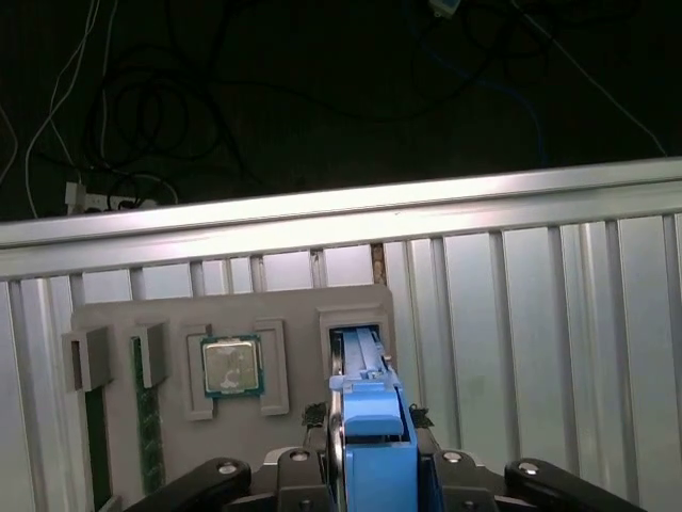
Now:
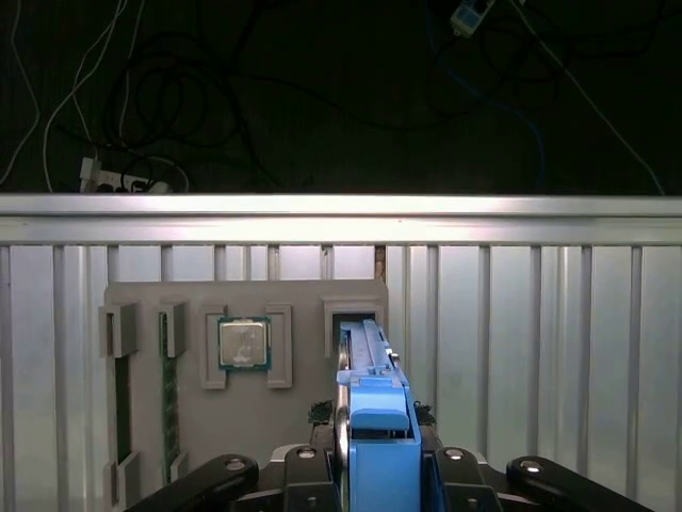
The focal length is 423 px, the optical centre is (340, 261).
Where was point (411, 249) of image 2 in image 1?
[412, 243]
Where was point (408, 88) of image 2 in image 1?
[393, 76]
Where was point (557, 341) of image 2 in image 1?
[587, 331]
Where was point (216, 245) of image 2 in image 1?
[192, 262]
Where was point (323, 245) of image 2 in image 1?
[312, 250]
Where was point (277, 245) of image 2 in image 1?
[261, 255]
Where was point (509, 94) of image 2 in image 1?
[498, 72]
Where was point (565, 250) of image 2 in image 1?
[586, 227]
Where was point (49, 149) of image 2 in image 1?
[32, 178]
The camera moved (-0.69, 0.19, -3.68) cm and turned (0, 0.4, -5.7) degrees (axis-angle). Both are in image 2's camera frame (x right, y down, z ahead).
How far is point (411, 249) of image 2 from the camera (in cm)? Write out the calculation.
Match in image 1: (412, 243)
Lens distortion: small
Without the rotation = (412, 243) rotated by (0, -0.4, 5.7) degrees = (410, 250)
Parallax in x = 410 − 411 = -1 px, too small to triangulate
Estimated depth ≈ 31.6 cm
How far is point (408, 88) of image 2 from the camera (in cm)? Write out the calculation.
Match in image 1: (393, 76)
Lens distortion: small
Without the rotation = (393, 76) rotated by (0, -0.4, 5.7) degrees = (408, 82)
Parallax in y = 82 − 88 = -6 px, too small to triangulate
Estimated depth ≈ 112.5 cm
